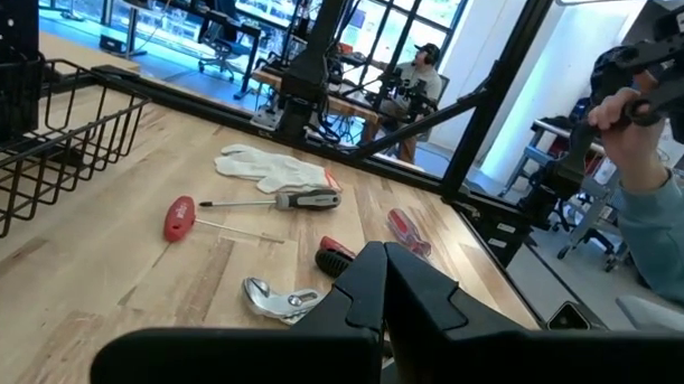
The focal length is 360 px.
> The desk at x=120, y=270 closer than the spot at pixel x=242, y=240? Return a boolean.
True
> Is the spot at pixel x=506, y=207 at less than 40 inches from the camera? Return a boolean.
True
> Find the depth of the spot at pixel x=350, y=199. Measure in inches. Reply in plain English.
20 inches or so.
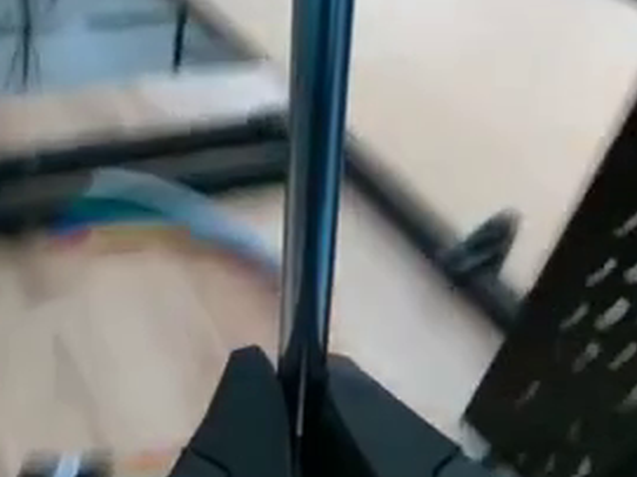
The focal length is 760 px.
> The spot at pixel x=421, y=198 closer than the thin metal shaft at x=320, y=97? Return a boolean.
False
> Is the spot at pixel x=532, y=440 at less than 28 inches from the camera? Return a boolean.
True
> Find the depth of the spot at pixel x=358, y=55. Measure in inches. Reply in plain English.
34 inches or so.
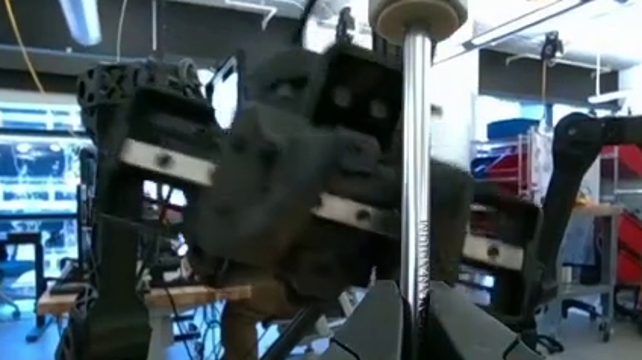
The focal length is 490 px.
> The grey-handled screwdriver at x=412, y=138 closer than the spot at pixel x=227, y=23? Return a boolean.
True
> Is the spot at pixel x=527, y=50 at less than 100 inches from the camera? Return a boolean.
False
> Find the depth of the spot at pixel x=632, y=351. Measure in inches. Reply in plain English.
119 inches or so.
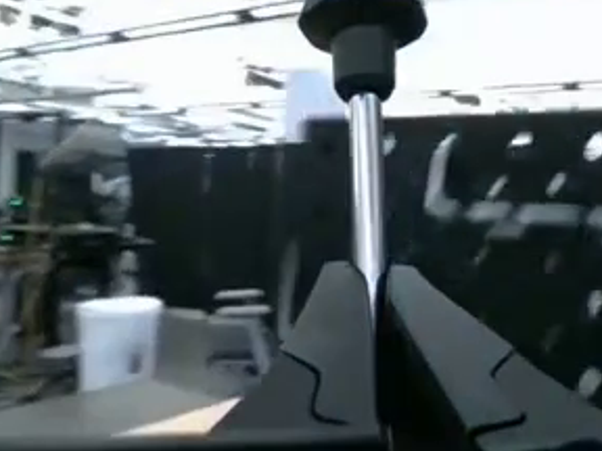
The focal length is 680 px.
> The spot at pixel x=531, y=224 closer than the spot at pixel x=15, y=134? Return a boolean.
True
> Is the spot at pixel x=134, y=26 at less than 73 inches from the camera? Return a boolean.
False
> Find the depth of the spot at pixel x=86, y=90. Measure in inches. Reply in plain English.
188 inches or so.
